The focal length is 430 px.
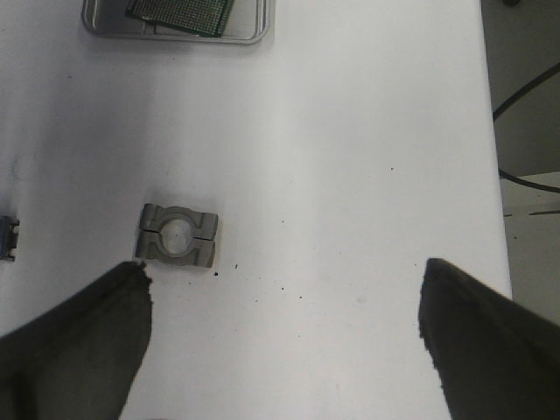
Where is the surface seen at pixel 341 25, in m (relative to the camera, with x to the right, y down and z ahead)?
(0.050, -0.135, 0.353)

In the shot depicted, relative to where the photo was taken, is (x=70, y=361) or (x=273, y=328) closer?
(x=70, y=361)

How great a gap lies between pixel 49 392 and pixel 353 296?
9.96 inches

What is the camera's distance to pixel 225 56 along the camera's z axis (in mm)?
343

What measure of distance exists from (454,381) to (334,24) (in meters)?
0.315

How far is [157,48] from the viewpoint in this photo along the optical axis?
342 millimetres

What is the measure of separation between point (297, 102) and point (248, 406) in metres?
0.220

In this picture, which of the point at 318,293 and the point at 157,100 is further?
the point at 157,100

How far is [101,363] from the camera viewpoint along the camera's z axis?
0.282 feet

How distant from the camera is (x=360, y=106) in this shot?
1.106 ft

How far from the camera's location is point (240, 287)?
0.990 feet

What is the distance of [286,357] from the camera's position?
0.292 meters

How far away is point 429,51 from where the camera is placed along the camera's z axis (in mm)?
350

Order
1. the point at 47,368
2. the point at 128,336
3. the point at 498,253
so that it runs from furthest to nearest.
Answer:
the point at 498,253, the point at 128,336, the point at 47,368

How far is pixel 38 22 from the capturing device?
343 mm

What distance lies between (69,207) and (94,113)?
74 millimetres

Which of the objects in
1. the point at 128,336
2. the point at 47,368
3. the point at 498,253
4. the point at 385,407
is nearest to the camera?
the point at 47,368

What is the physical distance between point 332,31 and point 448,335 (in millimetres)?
303

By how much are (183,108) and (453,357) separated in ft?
0.921

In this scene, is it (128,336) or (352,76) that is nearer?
(128,336)

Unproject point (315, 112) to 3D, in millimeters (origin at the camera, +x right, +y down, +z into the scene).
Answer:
(27, -61, 335)

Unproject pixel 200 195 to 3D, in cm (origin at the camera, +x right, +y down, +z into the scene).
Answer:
(-5.9, 0.4, 31.6)

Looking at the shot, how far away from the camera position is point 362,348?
0.970 feet
